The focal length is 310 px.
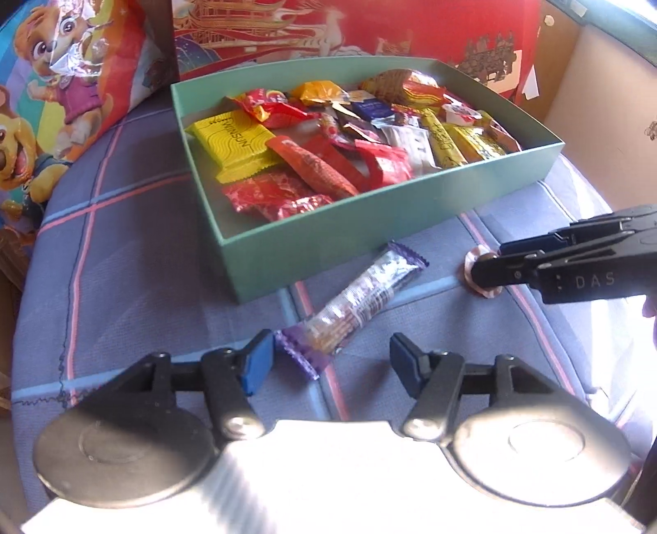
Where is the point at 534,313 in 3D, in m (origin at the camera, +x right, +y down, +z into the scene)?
(0.155, 0.038, 0.194)

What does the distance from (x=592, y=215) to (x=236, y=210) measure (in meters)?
0.414

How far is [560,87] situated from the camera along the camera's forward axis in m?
0.935

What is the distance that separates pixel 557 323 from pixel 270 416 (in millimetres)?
218

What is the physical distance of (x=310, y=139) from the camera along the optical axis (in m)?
0.281

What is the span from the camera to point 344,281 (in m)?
0.194

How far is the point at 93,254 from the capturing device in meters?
0.188

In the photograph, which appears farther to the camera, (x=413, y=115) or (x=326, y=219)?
(x=413, y=115)

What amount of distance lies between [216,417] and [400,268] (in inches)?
5.85

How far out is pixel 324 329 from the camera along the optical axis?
0.162m

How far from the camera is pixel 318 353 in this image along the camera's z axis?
0.513ft

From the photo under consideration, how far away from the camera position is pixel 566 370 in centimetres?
16.6

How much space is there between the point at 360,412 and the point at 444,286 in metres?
0.103

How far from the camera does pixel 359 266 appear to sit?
0.657ft

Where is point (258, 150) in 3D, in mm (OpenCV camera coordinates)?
(-59, -91, 229)

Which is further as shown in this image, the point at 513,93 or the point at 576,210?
the point at 513,93

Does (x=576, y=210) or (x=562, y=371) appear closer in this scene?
(x=562, y=371)

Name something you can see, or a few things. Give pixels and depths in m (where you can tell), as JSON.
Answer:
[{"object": "purple-ended snack bar", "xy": [357, 304], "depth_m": 0.171}, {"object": "green box", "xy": [325, 242], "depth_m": 0.172}, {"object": "cardboard wall", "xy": [608, 81]}, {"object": "cup", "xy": [472, 263]}, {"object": "cartoon-dog snack bag", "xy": [52, 102]}]
